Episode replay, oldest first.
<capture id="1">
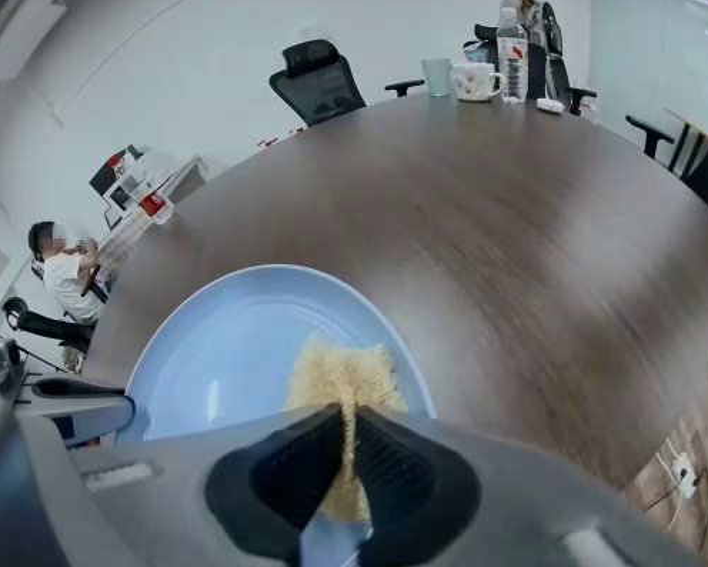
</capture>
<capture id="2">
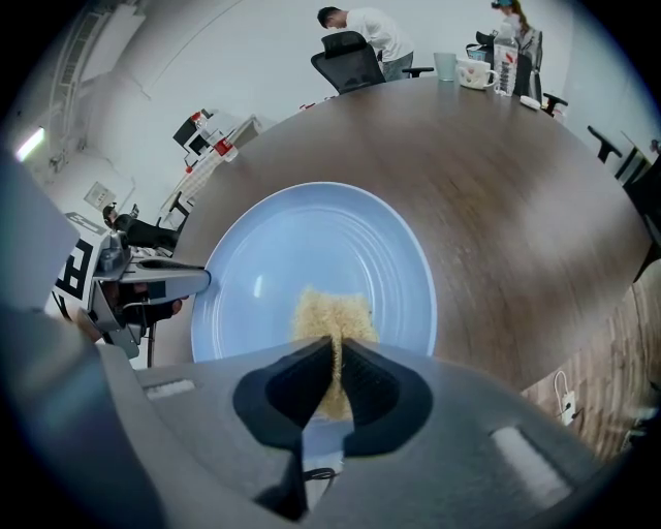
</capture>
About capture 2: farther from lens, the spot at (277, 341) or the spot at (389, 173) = the spot at (389, 173)
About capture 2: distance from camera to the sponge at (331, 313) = 12.4 cm
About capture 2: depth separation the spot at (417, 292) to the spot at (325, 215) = 6.5 cm
